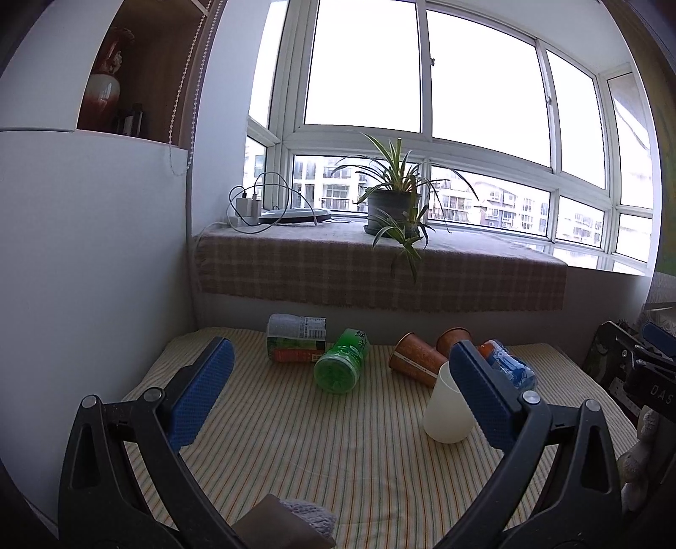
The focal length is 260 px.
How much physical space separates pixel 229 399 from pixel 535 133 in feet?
6.66

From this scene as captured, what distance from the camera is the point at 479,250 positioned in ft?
1.74

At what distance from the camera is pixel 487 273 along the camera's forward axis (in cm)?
50.6

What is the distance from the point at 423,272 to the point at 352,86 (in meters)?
1.24

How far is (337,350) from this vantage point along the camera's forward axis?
1.220ft

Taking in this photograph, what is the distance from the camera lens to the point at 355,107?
3.949 ft

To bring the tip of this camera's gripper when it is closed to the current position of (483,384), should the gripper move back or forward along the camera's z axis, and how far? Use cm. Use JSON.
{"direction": "back", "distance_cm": 5.8}

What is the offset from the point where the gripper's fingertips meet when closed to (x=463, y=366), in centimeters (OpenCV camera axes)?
(4.9, 0.1, -4.4)

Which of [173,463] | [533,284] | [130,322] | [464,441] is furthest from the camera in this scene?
[533,284]

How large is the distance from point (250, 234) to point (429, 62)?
151.8 cm

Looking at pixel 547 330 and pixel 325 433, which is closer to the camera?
pixel 325 433

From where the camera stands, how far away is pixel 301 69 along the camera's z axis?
1.12 metres

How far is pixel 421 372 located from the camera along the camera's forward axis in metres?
0.37

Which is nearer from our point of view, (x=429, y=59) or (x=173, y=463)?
(x=173, y=463)

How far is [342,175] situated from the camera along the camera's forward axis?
1.29 m

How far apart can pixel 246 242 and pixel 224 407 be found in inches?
12.89

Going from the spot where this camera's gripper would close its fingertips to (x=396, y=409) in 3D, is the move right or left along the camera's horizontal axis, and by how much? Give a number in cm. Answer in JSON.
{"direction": "right", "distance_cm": 8.6}

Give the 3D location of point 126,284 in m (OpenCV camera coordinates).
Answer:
(-0.355, 0.019, 0.332)

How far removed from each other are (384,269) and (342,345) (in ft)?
0.62

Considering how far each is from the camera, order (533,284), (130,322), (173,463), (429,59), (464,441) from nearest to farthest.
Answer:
1. (173,463)
2. (464,441)
3. (130,322)
4. (533,284)
5. (429,59)

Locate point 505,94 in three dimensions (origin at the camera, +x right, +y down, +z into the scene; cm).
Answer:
(109.3, -116.4, 112.4)

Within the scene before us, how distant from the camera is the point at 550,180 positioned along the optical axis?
3.864 ft

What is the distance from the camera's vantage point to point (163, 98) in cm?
41.8

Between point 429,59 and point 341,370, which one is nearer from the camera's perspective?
point 341,370

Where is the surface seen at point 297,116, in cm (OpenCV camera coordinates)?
(-20.9, -81.9, 117.5)

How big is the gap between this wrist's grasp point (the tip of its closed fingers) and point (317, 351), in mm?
301

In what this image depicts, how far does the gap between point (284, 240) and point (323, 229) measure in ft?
0.54
